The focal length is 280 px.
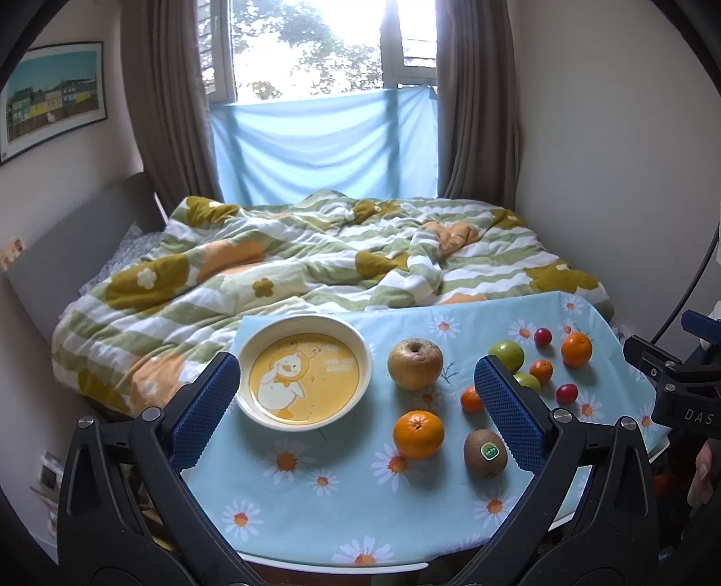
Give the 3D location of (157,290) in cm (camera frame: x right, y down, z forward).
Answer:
(-67.8, 4.8, 75.7)

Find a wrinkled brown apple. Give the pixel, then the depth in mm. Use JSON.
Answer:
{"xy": [415, 363], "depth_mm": 319}

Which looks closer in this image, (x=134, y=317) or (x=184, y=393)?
(x=184, y=393)

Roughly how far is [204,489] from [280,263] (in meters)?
0.723

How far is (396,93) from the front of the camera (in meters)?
1.286

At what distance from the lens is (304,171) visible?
151.2 cm

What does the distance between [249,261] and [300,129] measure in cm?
88.7

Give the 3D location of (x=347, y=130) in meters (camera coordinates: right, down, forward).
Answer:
(-0.061, -0.811, 1.404)

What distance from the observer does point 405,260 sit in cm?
91.7

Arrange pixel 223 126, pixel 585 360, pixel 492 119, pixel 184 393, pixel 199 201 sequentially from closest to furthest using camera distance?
pixel 184 393
pixel 585 360
pixel 199 201
pixel 492 119
pixel 223 126

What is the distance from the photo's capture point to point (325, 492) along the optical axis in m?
0.241

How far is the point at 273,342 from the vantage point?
0.422 m

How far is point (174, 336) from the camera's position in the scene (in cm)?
68.0

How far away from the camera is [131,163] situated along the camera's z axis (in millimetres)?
1122

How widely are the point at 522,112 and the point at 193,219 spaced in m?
1.660

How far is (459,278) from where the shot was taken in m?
0.853

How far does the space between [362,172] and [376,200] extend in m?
0.250

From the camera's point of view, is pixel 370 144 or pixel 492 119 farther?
pixel 370 144
